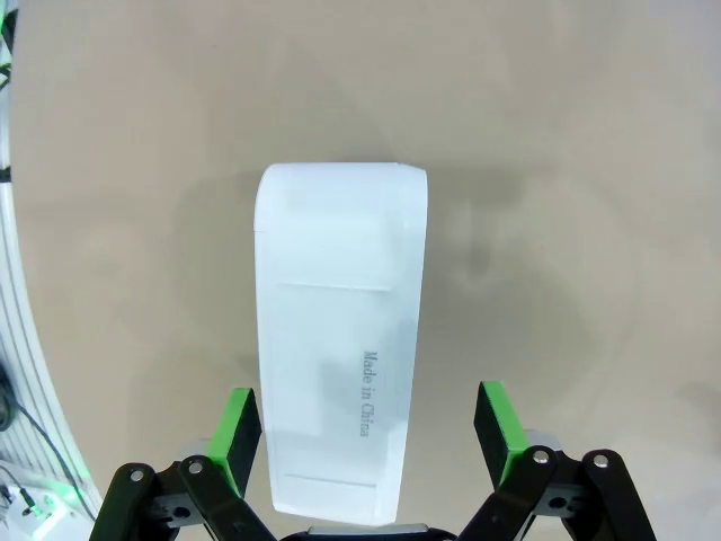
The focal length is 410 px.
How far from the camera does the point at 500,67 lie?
154 mm

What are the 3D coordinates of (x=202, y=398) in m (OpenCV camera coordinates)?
(-0.087, 0.065, 0.209)

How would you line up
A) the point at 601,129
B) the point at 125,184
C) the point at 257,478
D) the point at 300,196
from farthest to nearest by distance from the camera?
1. the point at 257,478
2. the point at 125,184
3. the point at 601,129
4. the point at 300,196

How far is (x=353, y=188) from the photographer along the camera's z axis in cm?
10.8

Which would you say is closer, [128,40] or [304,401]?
[304,401]

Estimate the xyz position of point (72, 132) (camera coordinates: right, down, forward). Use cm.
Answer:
(-15.6, -7.9, 17.3)

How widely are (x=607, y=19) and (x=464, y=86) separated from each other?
0.279ft

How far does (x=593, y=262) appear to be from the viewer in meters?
0.174

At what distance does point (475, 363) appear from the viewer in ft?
0.627

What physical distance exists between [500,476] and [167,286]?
172 millimetres

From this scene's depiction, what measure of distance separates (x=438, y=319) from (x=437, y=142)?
0.079 m

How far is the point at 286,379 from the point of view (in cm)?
11.9

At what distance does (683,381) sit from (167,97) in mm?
321

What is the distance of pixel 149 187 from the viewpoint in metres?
0.179

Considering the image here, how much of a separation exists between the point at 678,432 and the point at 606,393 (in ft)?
0.265

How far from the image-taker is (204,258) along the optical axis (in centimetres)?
18.7

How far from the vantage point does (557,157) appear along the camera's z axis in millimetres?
163

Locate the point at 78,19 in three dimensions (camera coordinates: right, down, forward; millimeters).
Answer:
(-157, -144, 155)

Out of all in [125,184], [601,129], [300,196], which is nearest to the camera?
[300,196]

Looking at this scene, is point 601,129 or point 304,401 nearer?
point 304,401

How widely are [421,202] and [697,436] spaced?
264 mm

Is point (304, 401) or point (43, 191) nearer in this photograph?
point (304, 401)

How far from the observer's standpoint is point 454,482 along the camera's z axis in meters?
0.212
